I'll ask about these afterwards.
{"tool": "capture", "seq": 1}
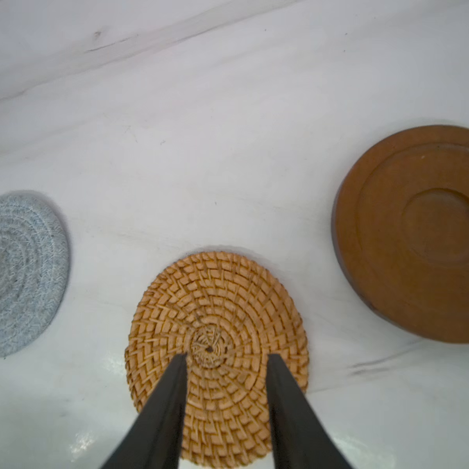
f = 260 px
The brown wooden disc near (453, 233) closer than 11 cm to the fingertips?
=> No
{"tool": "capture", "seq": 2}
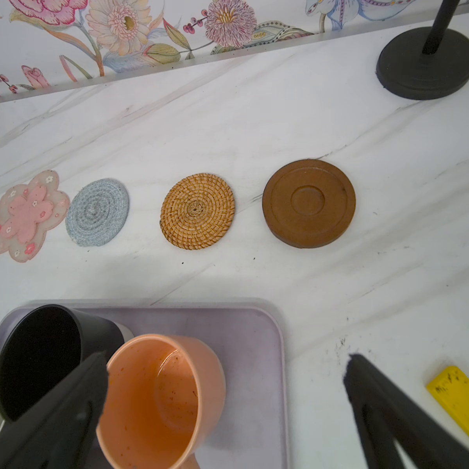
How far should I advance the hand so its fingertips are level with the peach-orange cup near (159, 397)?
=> 10.7 cm
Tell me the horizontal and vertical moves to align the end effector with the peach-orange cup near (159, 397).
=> Left: 7.1 cm and down: 18.6 cm
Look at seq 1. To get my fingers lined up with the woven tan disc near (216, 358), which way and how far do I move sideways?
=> Left: 0.6 cm
